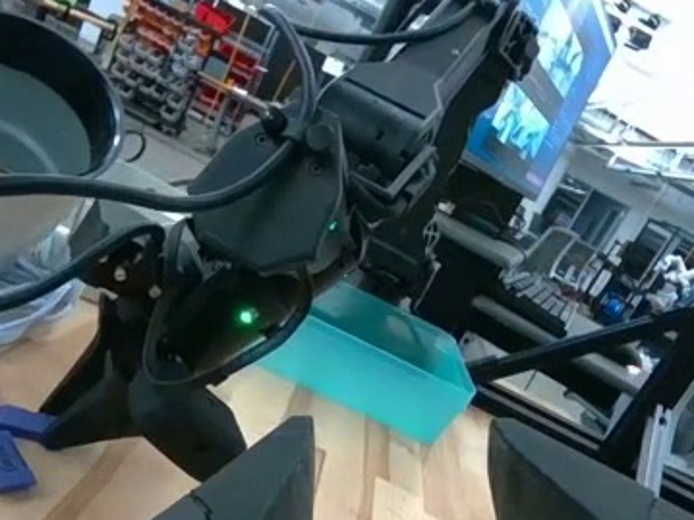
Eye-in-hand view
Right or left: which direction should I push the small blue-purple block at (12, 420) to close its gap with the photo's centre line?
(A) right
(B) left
(A)
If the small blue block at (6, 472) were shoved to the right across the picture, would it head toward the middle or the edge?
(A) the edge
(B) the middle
(B)
